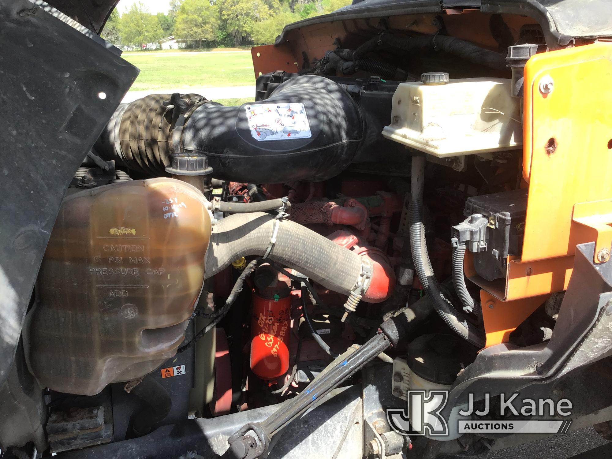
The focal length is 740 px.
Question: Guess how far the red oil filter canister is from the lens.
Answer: 1419 mm.

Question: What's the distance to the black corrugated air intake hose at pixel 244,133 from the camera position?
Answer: 1252 mm.

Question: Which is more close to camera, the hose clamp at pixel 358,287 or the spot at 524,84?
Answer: The spot at 524,84.

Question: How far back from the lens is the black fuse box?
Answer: 1110 mm.

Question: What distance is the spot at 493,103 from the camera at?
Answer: 1118 mm.

